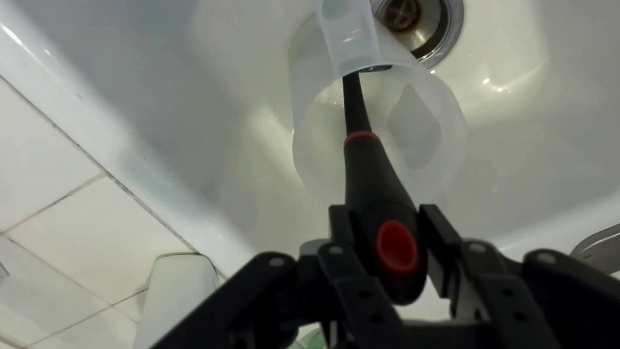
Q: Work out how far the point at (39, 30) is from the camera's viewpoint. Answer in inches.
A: About 9.8 inches.
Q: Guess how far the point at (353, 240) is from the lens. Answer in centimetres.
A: Depth: 13.6 centimetres.
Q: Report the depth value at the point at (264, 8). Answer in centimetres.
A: About 42.0 centimetres.
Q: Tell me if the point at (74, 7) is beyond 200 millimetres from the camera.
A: yes
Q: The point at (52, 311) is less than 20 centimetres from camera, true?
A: no
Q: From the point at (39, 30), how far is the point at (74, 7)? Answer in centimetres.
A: Straight line: 4.6 centimetres.
